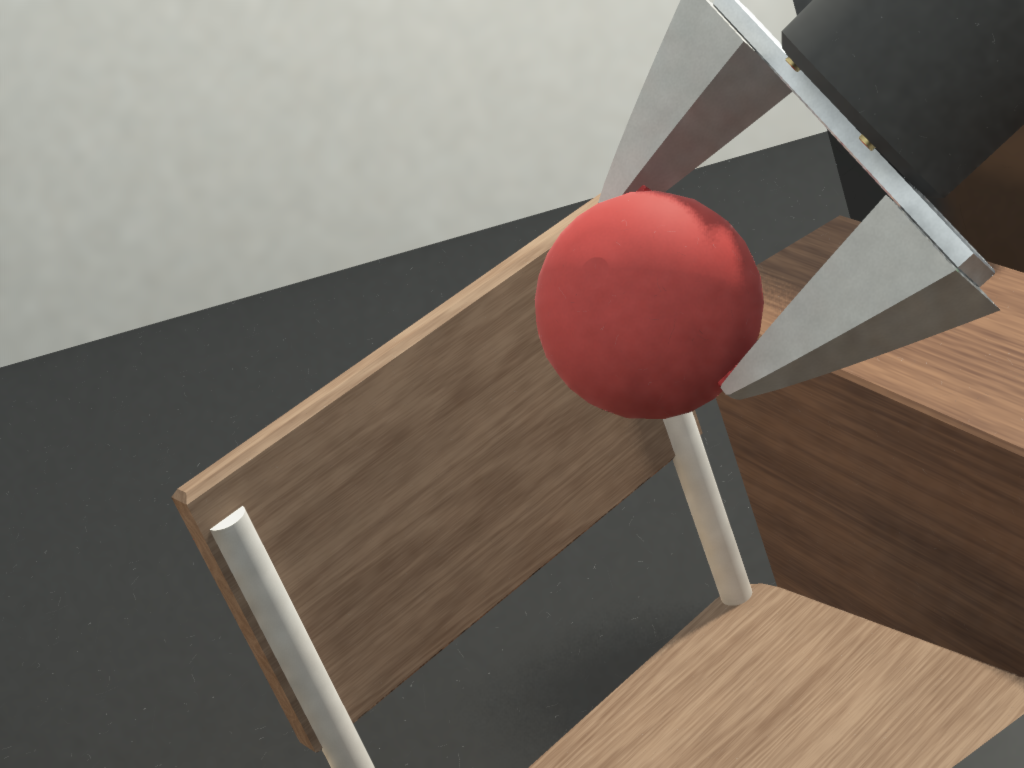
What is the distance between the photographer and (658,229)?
44.2 cm

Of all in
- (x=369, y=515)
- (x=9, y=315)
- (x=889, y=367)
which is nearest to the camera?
(x=369, y=515)

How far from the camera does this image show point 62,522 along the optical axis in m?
3.048

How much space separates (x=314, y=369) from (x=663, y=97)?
110.34 inches

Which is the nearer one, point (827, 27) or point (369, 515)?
point (827, 27)

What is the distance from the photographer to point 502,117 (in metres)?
3.426

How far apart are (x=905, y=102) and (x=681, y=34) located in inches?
3.14

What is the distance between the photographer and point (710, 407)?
2.639 metres

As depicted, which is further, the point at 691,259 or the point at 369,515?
the point at 369,515

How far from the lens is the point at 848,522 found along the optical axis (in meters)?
1.536

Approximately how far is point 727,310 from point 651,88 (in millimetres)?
76

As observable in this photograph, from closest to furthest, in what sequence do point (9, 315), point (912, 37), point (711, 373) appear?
point (912, 37), point (711, 373), point (9, 315)

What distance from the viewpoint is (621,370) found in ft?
1.454

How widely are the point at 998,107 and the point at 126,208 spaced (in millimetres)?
3317

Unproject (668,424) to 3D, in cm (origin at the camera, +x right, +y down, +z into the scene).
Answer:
(12.7, 3.3, 136.1)

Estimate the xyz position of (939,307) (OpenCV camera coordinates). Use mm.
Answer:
(108, -19, 423)

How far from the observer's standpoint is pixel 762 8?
3276mm

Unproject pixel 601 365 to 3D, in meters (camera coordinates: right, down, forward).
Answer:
(0.024, -0.005, 0.445)

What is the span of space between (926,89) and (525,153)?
3073 millimetres

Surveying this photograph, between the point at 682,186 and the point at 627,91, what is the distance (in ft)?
0.727

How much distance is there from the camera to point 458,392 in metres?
1.224

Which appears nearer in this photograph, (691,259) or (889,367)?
(691,259)

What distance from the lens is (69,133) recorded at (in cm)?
350.6
